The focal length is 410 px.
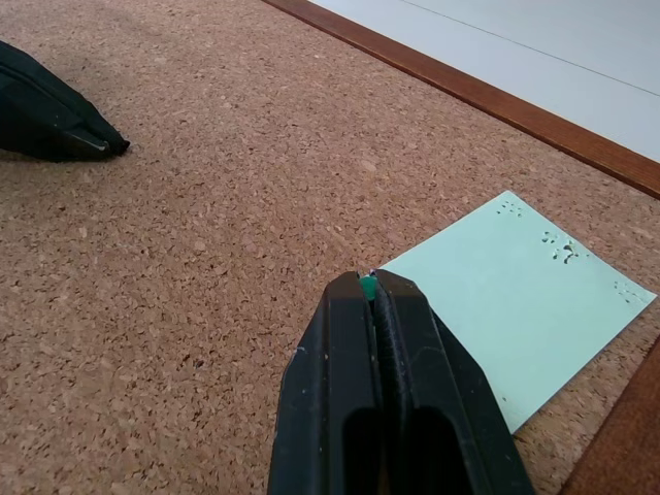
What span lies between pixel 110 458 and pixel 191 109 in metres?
0.127

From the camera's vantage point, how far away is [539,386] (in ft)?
0.301

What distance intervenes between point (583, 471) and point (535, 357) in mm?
25

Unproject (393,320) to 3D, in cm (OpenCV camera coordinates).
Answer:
(1.2, 1.3, 7.3)

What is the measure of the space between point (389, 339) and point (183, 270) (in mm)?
64

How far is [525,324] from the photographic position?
0.102 m

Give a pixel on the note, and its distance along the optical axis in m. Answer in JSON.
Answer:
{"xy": [516, 310], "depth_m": 0.105}

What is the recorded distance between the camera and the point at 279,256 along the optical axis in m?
0.114

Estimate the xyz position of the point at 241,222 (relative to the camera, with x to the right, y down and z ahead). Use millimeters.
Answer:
(-25, -8, 122)

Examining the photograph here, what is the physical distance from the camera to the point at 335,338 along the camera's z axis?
0.231 feet

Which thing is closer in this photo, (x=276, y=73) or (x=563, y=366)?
(x=563, y=366)

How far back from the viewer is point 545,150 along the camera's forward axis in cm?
15.0

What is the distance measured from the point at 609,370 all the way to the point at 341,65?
15.9cm

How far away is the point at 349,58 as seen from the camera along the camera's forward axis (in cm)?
19.2

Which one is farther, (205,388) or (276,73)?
(276,73)

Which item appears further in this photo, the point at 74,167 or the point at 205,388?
the point at 74,167

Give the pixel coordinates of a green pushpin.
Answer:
(366, 288)

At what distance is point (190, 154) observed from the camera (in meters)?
0.143

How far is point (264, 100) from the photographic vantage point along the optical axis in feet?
0.546
